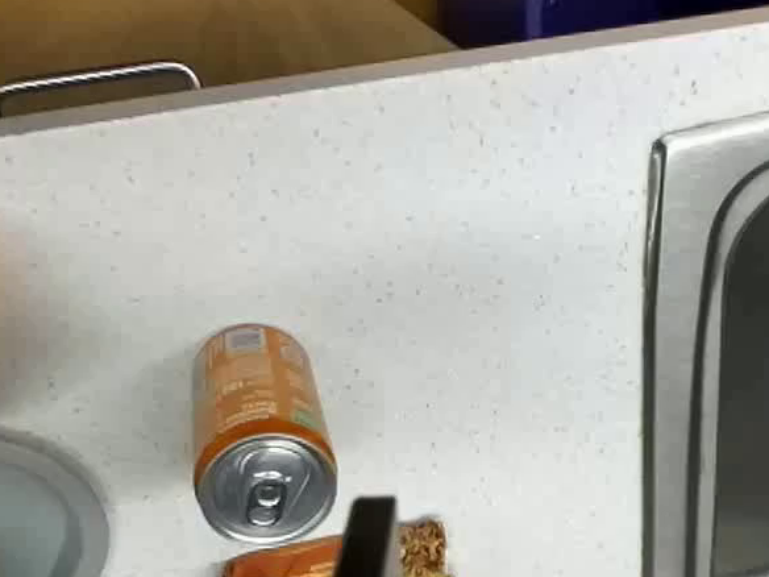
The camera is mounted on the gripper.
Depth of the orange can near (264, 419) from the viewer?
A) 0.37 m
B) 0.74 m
A
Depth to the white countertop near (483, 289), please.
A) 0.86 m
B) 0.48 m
B
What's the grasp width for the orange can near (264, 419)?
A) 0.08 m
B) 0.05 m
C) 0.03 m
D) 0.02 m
B
